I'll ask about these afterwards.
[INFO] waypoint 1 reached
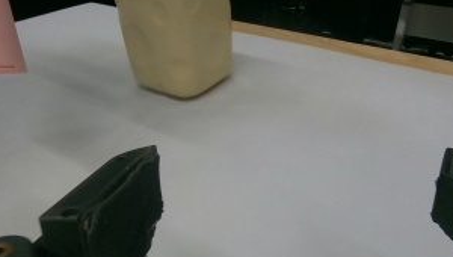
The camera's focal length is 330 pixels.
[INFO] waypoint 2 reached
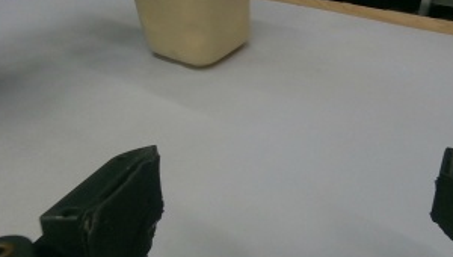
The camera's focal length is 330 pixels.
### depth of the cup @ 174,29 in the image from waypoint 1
approx. 28.0 centimeters

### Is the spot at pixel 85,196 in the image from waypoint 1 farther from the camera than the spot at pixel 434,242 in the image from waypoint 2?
no

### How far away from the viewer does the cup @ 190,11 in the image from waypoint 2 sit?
approx. 27.0 centimeters

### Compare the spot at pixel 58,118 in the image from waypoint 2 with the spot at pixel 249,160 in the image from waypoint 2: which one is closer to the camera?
the spot at pixel 249,160 in the image from waypoint 2

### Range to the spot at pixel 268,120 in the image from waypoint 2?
approx. 23.8 centimeters

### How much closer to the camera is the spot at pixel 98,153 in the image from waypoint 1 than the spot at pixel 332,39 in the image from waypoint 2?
7.0 centimeters

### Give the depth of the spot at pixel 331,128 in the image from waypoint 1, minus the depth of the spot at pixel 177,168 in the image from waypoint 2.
5.9 centimeters

